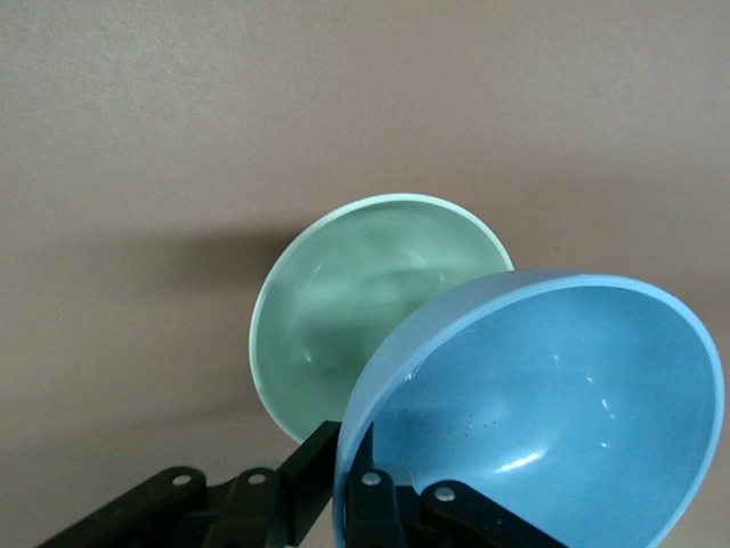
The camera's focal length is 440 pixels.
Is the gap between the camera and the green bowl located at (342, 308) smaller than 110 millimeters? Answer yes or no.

No

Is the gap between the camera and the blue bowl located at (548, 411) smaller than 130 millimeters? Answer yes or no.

No

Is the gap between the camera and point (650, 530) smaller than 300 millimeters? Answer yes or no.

Yes

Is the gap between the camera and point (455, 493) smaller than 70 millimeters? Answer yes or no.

No

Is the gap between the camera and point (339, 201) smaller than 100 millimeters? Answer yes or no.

No

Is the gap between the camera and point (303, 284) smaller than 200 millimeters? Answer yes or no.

No

